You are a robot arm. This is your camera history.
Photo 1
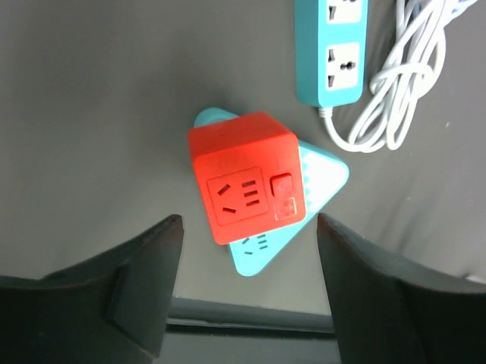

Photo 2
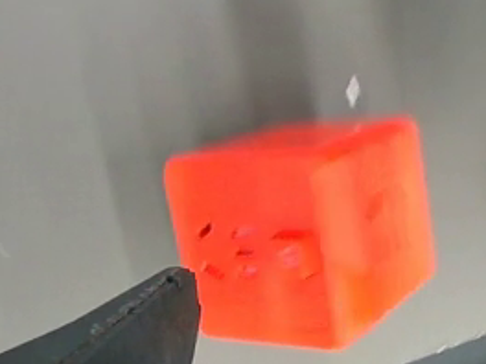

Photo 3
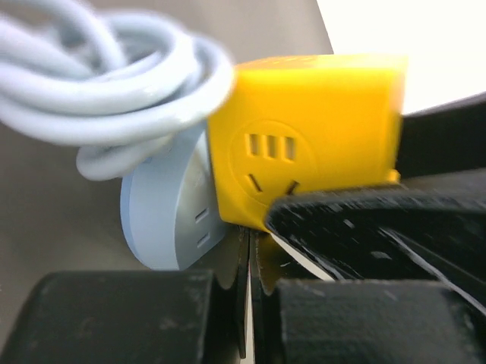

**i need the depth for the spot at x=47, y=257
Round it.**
roughly 11 cm

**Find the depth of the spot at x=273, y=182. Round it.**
roughly 10 cm

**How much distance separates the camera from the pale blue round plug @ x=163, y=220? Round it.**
roughly 10 cm

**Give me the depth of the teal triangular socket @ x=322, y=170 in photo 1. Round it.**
roughly 25 cm

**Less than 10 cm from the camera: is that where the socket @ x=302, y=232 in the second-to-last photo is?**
no

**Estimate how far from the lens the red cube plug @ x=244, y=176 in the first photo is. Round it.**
roughly 17 cm

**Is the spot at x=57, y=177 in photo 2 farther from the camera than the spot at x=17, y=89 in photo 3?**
yes

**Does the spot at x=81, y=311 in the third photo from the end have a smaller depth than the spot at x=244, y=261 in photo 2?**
yes

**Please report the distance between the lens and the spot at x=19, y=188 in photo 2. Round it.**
roughly 26 cm

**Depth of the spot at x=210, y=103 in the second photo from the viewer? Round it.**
roughly 28 cm

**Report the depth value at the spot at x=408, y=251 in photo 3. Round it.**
roughly 8 cm

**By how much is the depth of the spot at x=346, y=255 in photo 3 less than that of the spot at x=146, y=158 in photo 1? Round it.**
14 cm

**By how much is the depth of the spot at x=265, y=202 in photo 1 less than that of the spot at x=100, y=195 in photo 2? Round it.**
10 cm

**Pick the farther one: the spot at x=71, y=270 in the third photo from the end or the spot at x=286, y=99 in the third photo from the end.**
the spot at x=286, y=99 in the third photo from the end

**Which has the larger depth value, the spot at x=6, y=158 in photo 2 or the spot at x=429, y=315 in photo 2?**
the spot at x=429, y=315 in photo 2

